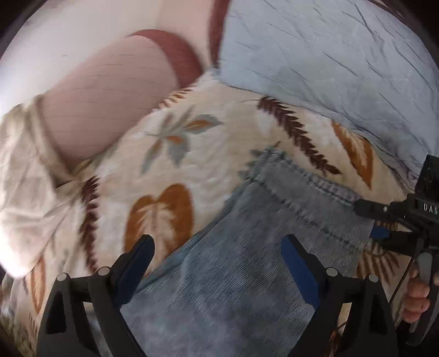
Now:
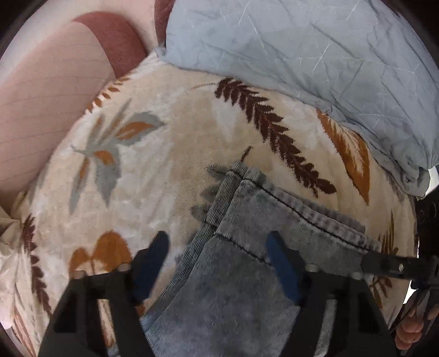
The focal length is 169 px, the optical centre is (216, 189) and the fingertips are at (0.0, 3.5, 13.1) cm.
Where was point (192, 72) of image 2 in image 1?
[239, 90]
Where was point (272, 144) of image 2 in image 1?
[295, 141]
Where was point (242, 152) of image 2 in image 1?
[273, 144]
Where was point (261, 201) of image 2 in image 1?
[283, 166]
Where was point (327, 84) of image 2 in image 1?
[338, 100]
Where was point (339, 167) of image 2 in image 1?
[344, 159]
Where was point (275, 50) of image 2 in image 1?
[299, 75]
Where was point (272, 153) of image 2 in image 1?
[294, 146]
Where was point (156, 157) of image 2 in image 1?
[215, 142]
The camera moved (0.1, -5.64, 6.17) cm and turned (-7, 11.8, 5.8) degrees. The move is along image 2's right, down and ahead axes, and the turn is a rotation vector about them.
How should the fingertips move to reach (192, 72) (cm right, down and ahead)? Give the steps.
Same point in image 1: (239, 90)
Lens distortion: too large to triangulate
Depth ≈ 18.4 cm
Right of the camera ≈ -3.3 cm
Down from the camera ≈ -15.5 cm
From the fingertips = (right, down, depth) - fingertips = (-3.3, -15.5, 18.4) - (0.0, 3.5, 13.1) = (-3.3, -19.0, 5.3) cm
If I closed now, would that point be between the fingertips? no
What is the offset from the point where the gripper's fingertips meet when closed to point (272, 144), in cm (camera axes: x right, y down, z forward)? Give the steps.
Same point in image 1: (295, 141)
Lens distortion: too large to triangulate
Depth ≈ 14.9 cm
Right of the camera ≈ 5.2 cm
Down from the camera ≈ -4.2 cm
From the fingertips = (right, down, depth) - fingertips = (5.2, -4.2, 14.9) - (0.0, 3.5, 13.1) = (5.2, -7.7, 1.8) cm
If I closed now, would that point be between the fingertips? no
